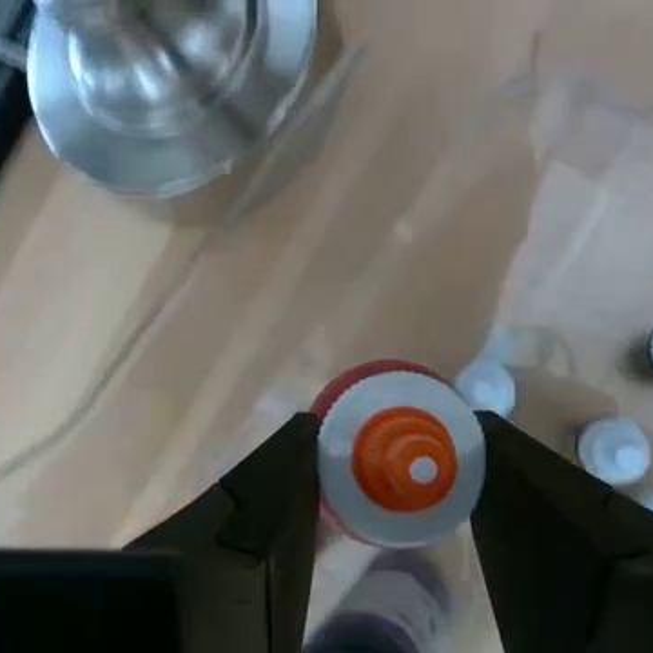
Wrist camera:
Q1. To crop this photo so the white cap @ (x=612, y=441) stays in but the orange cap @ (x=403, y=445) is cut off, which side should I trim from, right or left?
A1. Left.

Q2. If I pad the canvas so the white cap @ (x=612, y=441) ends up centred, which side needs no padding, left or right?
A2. Left.

